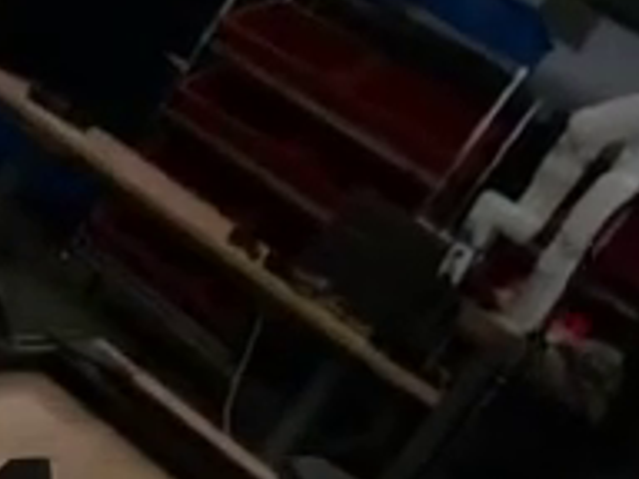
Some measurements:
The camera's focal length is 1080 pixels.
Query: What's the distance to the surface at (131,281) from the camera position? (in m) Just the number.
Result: 4.47
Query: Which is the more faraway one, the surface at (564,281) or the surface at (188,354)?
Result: surface at (188,354)
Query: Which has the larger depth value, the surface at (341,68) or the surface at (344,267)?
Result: surface at (341,68)
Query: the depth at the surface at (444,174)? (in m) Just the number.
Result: 4.24
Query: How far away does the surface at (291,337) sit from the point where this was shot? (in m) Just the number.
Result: 3.30
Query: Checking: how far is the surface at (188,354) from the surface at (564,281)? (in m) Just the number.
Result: 1.95
